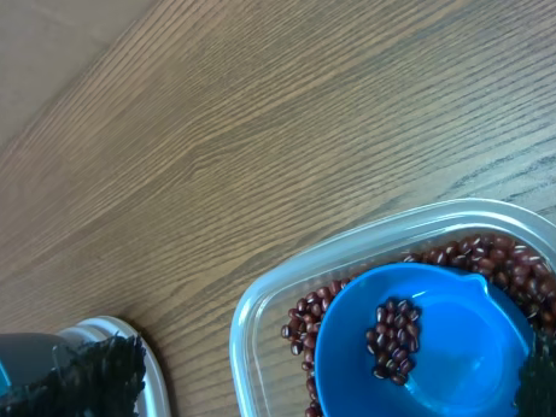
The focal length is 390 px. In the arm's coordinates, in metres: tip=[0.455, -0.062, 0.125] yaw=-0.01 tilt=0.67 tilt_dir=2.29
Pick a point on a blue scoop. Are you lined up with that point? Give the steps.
Blue scoop: pixel (454, 398)
Spot straight below the gripper: (436, 300)
Offset right in the picture ≈ 0.006 m
Offset up in the picture ≈ -0.044 m
Picture right, in the arm's axes = (cos(yaw), sin(yaw)) = (cos(-0.01), sin(-0.01)) = (1.000, -0.010)
Picture up, in the arm's axes = (-sin(yaw), cos(yaw)) = (0.010, 1.000)
Move = offset right * picture right + offset up * picture up = 0.006 * (1.000, -0.010) + (-0.044) * (0.010, 1.000) = (0.006, -0.044) m
Goal = tip + move = (0.455, -0.062) + (0.006, -0.044) = (0.461, -0.106) m
Length of the move = sqrt(0.006^2 + (-0.044)^2) = 0.044 m
Lined up (within 0.02 m)? 0.044 >= 0.02, so no
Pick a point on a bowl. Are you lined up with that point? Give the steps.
Bowl: pixel (256, 318)
Spot straight below the gripper: (436, 300)
Offset right in the picture ≈ -0.082 m
Offset up in the picture ≈ -0.012 m
Picture right, in the arm's axes = (cos(yaw), sin(yaw)) = (cos(-0.01), sin(-0.01)) = (1.000, -0.010)
Picture up, in the arm's axes = (-sin(yaw), cos(yaw)) = (0.010, 1.000)
Move = offset right * picture right + offset up * picture up = -0.082 * (1.000, -0.010) + (-0.012) * (0.010, 1.000) = (-0.082, -0.011) m
Goal = tip + move = (0.455, -0.062) + (-0.082, -0.011) = (0.373, -0.073) m
Length of the move = sqrt((-0.082)^2 + (-0.011)^2) = 0.083 m
Lined up (within 0.02 m)? 0.083 >= 0.02, so no
